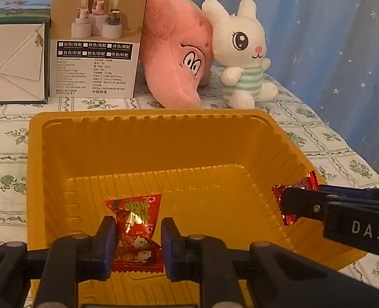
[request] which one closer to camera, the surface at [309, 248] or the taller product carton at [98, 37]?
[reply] The surface at [309, 248].
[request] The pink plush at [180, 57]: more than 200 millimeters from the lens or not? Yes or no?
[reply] Yes.
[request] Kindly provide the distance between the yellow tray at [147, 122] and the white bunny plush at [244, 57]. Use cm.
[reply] 24.0 centimeters.
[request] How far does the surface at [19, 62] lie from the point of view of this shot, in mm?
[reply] 347 millimeters.
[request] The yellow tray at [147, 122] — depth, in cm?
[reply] 29.9 centimeters.
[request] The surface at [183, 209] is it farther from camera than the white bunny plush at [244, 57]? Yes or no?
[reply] No.
